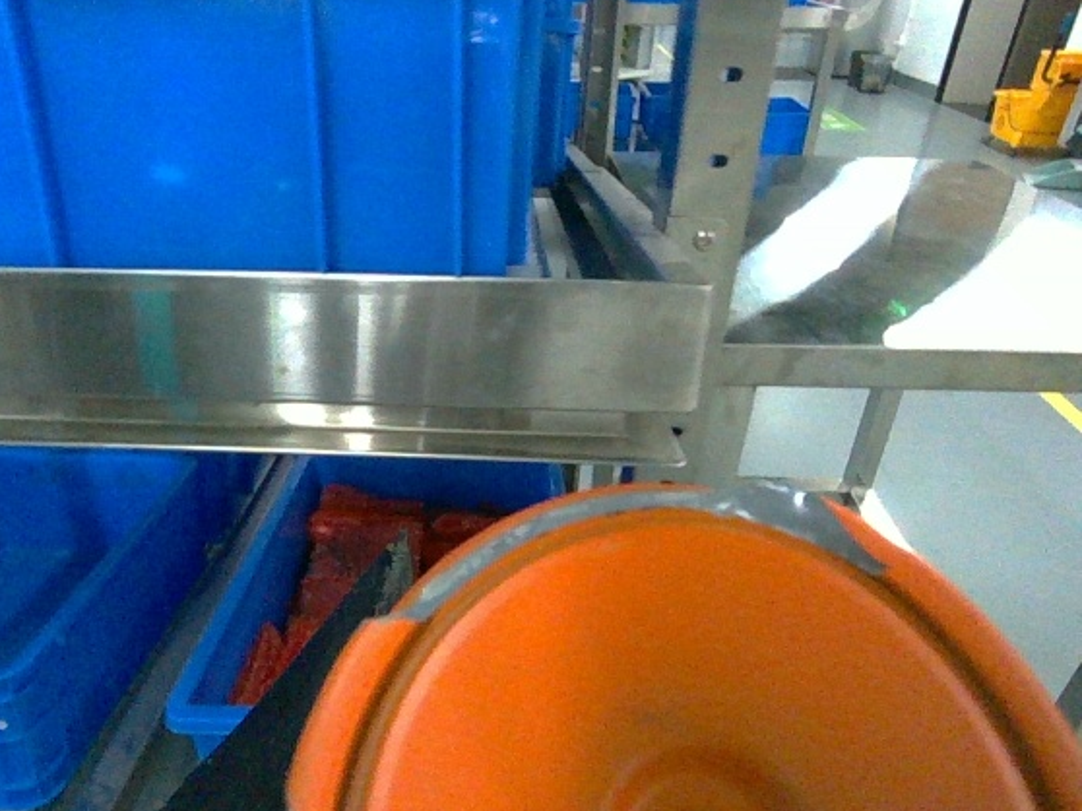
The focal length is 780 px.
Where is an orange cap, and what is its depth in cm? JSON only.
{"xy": [549, 668], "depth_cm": 10.6}
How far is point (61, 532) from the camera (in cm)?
108.8
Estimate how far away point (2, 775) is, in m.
0.703
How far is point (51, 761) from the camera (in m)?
0.728
